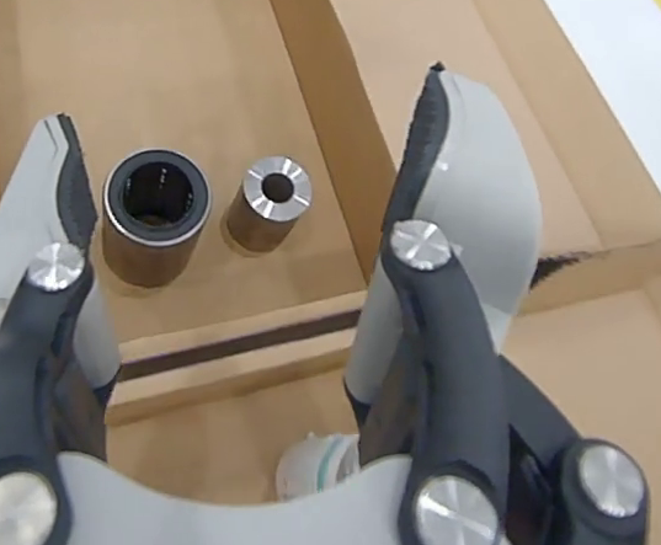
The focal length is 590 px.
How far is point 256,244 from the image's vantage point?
345 millimetres

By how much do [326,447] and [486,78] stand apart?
12.00 inches

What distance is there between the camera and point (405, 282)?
90mm

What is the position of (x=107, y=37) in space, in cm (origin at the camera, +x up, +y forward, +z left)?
(15.4, 36.3, 15.1)

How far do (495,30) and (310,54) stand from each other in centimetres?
20.4

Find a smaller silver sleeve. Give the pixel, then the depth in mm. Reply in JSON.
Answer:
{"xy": [271, 201], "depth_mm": 336}

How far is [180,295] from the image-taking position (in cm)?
33.7

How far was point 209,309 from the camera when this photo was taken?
0.340 m

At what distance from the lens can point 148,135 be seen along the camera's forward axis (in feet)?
1.163

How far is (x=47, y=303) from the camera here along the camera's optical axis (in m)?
0.084

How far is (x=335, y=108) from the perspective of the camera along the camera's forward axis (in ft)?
1.212

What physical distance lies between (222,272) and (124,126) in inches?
4.36

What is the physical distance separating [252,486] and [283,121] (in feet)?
0.705

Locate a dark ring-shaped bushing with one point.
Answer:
[158,215]

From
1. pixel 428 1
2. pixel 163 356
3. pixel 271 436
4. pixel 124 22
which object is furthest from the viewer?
pixel 428 1

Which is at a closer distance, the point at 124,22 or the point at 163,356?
the point at 163,356

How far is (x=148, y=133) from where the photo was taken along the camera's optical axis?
35.5cm

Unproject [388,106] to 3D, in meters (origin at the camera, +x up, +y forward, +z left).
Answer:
(0.097, 0.343, -0.034)
